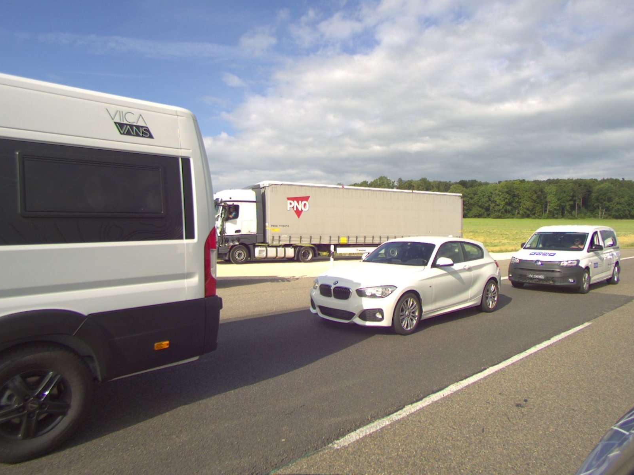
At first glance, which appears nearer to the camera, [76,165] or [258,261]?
[76,165]

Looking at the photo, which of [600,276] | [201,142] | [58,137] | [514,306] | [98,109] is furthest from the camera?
[600,276]

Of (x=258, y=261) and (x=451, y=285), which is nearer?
(x=451, y=285)

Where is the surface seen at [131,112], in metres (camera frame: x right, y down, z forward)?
(-1.43, -0.93, 3.01)

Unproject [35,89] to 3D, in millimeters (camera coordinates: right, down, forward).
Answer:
(-1905, -964, 2608)

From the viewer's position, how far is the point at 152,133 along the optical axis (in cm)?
305

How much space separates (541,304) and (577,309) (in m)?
0.66

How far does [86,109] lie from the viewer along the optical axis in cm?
279

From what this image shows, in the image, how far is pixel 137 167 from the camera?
2951 millimetres

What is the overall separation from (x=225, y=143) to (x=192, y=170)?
1.43 feet

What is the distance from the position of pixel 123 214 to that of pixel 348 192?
19.6m

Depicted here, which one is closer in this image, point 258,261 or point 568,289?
point 568,289

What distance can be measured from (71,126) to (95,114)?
0.61 ft

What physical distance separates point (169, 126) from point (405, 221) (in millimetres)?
21715

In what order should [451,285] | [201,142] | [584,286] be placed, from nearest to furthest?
[201,142] → [451,285] → [584,286]

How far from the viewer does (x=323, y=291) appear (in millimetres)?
6381

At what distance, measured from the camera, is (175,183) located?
3.19 meters

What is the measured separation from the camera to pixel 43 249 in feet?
8.37

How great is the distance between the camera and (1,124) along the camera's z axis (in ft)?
8.03

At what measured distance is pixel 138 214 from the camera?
2.99 meters

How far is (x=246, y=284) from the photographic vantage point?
11396 millimetres

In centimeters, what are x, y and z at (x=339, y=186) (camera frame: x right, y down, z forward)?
(125, -273, 2183)

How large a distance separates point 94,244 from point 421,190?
76.2 feet
